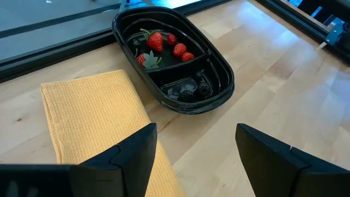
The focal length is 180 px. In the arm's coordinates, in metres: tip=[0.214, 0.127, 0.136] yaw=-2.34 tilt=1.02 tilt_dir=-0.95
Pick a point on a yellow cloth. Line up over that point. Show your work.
Yellow cloth: pixel (93, 120)
Going straight down, the gripper lands at: (155, 177)
Error right in the image ≈ -0.082 m
Error up in the image ≈ 0.057 m
Image right, in the arm's axes = (cos(yaw), sin(yaw)) = (cos(-2.34), sin(-2.34)) = (-0.696, -0.718)
Image up, in the arm's axes = (-sin(yaw), cos(yaw)) = (0.718, -0.696)
Move = error right * image right + error up * image up = -0.082 * (-0.696, -0.718) + 0.057 * (0.718, -0.696) = (0.098, 0.019) m
New position = tip + move = (0.214, 0.127) + (0.098, 0.019) = (0.312, 0.146) m
Distance to move = sqrt(0.098^2 + 0.019^2) = 0.100 m
Already lined up (within 0.02 m)? 0.100 >= 0.02, so no
